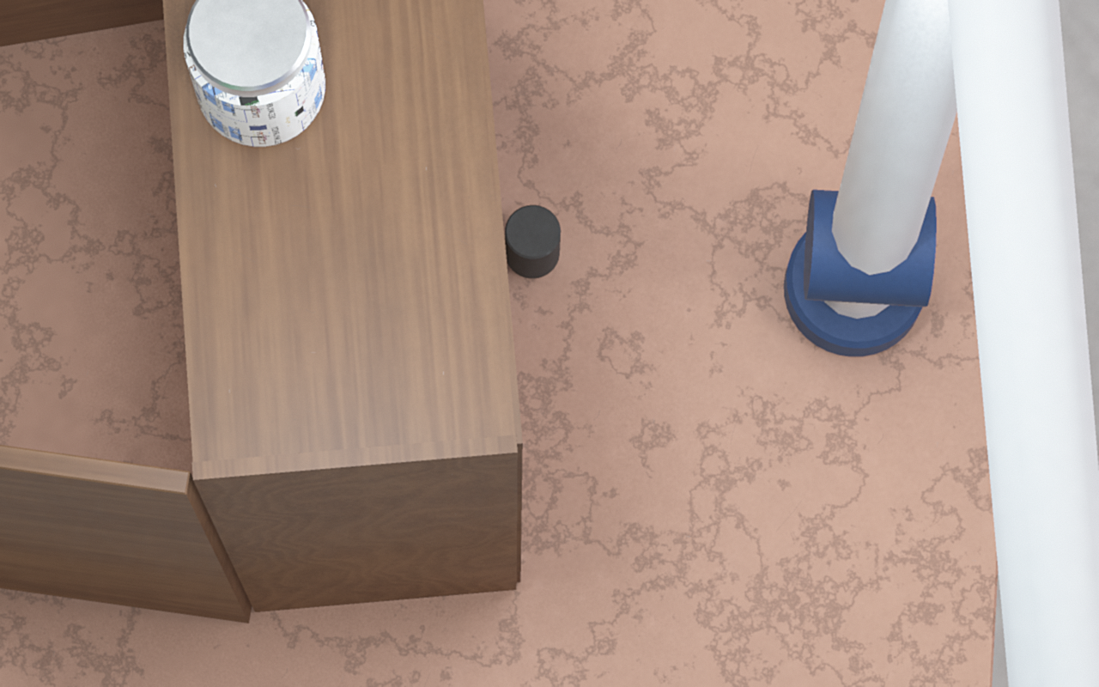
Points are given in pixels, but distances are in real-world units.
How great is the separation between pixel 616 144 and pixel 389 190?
0.534 m

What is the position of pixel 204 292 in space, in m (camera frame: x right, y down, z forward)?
(-0.204, -0.030, 1.968)

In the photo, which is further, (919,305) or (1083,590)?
(919,305)

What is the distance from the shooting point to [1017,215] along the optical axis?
5.905 feet

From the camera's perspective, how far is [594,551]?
2421 millimetres

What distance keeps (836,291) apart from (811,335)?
10.9 centimetres

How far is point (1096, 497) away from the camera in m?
1.833

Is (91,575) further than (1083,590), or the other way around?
(91,575)

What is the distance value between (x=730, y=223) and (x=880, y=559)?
0.275 metres

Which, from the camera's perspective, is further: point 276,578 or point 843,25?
point 843,25

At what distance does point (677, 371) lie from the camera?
2454mm

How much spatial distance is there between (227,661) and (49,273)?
1.051 ft

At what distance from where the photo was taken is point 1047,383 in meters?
1.811

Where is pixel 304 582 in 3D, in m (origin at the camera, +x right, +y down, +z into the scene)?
(-0.170, 0.166, 2.306)

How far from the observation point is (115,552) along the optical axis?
2.179 metres

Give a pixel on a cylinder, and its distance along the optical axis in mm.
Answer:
[532, 241], 2415 mm

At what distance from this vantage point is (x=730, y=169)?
2491mm

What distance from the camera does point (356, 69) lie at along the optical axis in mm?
2002
